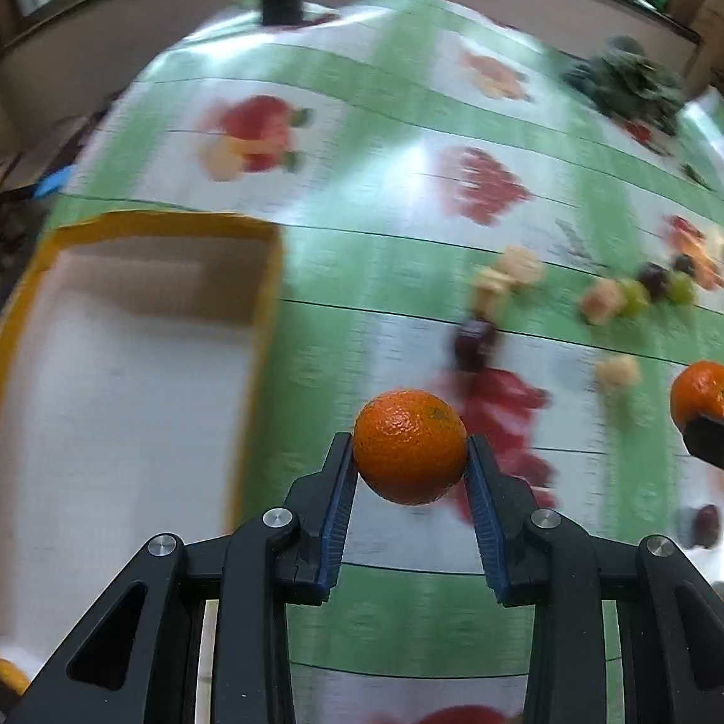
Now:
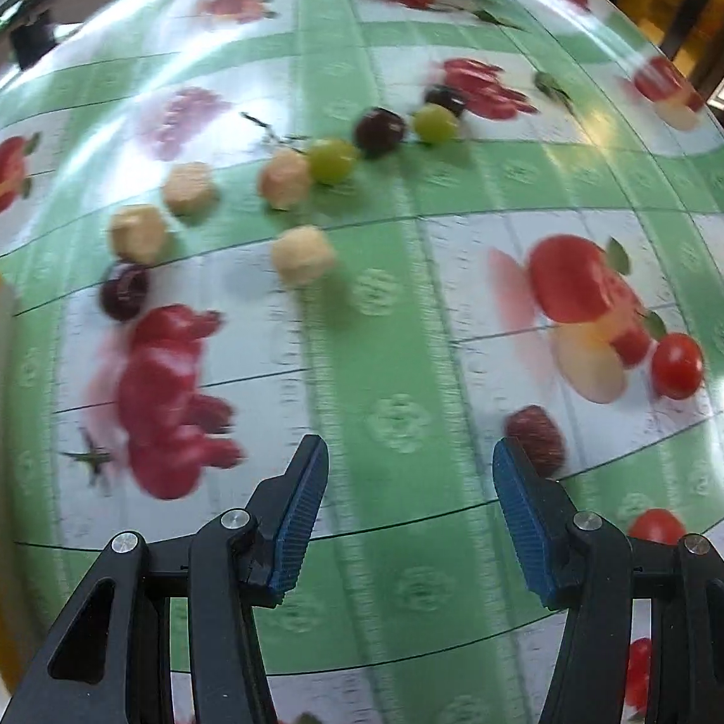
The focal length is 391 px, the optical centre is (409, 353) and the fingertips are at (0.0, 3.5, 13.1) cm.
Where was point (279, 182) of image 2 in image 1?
[604, 305]
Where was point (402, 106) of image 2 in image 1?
[652, 256]
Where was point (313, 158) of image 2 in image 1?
[626, 295]
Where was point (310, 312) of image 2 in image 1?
[609, 414]
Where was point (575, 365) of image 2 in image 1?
out of view
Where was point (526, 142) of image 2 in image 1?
[719, 313]
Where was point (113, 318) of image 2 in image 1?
[456, 363]
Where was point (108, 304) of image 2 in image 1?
[459, 351]
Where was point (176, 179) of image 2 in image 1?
[511, 258]
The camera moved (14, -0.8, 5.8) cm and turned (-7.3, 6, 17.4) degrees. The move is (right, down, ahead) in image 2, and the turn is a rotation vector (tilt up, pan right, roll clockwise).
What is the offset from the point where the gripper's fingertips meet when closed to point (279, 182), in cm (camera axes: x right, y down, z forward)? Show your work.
In image 1: (604, 305)
Lens distortion: too large to triangulate
Depth ≈ 16.3 cm
Right of the camera ≈ -6.0 cm
Down from the camera ≈ -8.0 cm
From the fingertips = (right, down, depth) − fingertips = (-6.0, -8.0, 16.3) − (0.0, 3.5, 13.1) = (-6.0, -11.5, 3.2) cm
Would closing now pinch that exact spot? no
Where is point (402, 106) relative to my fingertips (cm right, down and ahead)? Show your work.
In image 1: (652, 256)
Lens distortion: too large to triangulate
Depth ≈ 21.7 cm
Right of the camera ≈ -0.4 cm
Down from the camera ≈ -16.1 cm
From the fingertips = (right, down, depth) − fingertips = (-0.4, -16.1, 21.7) − (0.0, 3.5, 13.1) = (-0.4, -19.6, 8.6) cm
Would closing now pinch that exact spot? no
